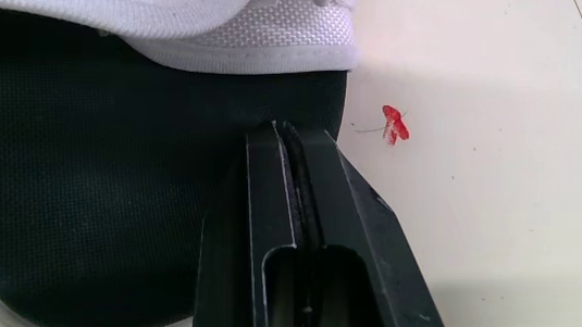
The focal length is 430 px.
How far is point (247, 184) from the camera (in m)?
0.071
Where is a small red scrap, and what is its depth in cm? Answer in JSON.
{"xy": [395, 129], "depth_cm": 13.8}
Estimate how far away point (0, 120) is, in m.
0.085
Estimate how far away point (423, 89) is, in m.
0.150
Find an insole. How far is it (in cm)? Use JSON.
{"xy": [90, 151], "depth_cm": 8.9}
